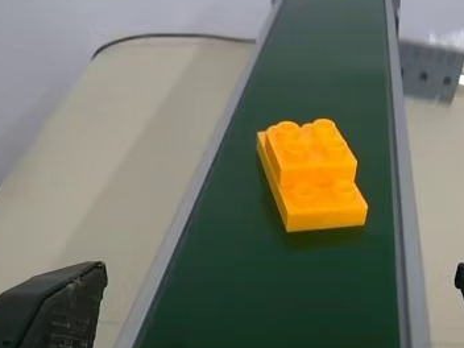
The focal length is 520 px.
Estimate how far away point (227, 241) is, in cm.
19.0
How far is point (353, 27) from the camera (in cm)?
38.0
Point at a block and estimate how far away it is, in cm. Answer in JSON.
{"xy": [320, 201], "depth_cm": 19.4}
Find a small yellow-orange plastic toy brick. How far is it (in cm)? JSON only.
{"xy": [309, 162], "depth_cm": 20.1}
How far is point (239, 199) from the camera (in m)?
0.209
